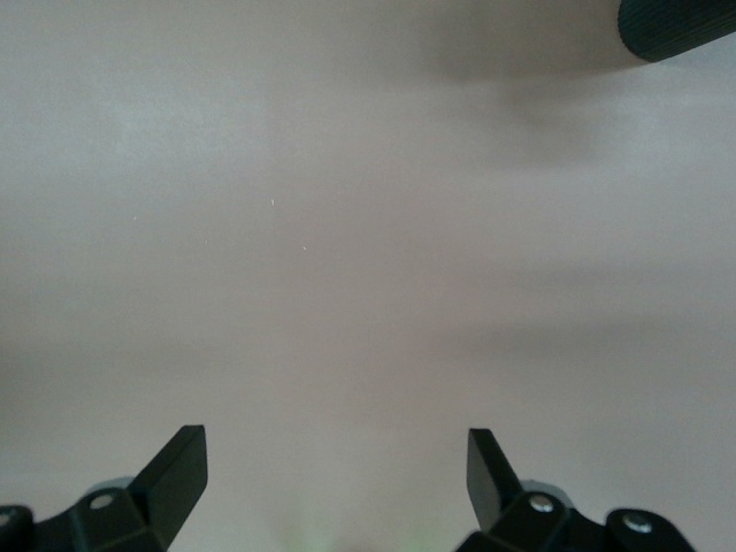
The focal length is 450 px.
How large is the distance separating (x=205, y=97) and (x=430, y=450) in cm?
54.0

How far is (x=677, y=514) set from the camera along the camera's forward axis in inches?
25.06

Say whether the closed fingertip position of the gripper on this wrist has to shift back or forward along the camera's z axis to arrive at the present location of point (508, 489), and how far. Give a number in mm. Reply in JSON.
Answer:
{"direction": "back", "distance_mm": 50}

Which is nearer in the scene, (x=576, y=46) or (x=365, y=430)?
(x=576, y=46)

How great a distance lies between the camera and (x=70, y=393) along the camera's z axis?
0.604 m

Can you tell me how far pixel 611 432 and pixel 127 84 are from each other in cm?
76.5

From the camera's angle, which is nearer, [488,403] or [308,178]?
[308,178]

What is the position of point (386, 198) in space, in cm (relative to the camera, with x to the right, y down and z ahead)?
(2.0, -9.7, 54.4)

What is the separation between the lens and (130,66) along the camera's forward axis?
51.3 cm

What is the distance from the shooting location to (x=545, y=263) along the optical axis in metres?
0.559

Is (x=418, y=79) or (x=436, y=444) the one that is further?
(x=436, y=444)

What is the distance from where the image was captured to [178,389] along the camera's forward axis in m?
0.602

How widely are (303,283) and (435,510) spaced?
0.381 meters

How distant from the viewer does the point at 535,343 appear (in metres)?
0.582

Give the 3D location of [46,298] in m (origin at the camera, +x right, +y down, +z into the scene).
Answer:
(-0.423, 0.027, 0.575)

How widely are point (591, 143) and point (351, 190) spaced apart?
293 mm

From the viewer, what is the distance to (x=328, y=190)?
0.542m

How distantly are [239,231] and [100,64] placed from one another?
0.247m

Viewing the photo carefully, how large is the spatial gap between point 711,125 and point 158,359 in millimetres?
750

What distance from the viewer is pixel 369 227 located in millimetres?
552

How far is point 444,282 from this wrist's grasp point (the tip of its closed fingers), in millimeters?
419

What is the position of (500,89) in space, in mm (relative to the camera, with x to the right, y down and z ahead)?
(151, -220, 515)

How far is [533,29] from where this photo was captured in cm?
50.1

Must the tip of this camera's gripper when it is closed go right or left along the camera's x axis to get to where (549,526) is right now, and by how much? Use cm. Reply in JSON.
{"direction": "right", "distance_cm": 5.0}

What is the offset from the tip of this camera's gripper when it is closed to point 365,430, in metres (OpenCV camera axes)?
(0.003, 0.151, 0.449)
